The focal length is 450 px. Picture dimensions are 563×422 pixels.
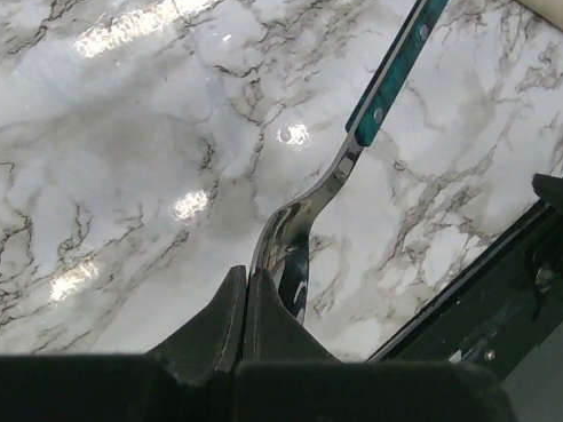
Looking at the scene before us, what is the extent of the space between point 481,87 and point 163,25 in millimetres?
265

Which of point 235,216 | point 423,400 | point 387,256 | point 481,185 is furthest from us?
point 481,185

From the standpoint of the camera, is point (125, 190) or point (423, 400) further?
point (125, 190)

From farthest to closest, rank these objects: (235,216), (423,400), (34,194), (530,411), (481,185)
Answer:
(530,411) → (481,185) → (235,216) → (34,194) → (423,400)

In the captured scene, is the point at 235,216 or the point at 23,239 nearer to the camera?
the point at 23,239

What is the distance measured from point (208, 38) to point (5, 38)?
0.100 m

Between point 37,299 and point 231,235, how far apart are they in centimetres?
11.2

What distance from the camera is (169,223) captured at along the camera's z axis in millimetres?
255

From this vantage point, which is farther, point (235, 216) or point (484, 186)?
point (484, 186)

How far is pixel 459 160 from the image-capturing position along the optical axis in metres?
0.372

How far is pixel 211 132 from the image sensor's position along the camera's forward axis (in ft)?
0.850

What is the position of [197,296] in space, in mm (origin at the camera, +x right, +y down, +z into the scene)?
(-51, 52, 270)

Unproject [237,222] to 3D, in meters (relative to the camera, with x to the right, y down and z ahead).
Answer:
(-0.027, 0.007, 0.277)

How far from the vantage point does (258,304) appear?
0.105m

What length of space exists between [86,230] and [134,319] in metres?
0.059

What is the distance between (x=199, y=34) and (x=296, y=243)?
0.498 ft

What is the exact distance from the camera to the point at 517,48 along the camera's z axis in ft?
1.275

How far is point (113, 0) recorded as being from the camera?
223 millimetres

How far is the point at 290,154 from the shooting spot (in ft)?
0.947

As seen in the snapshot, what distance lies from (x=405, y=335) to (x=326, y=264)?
0.367 feet

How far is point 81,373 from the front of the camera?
0.105 feet

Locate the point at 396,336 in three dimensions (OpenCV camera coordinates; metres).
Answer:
(0.094, 0.103, 0.367)

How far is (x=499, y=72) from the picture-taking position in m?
0.381
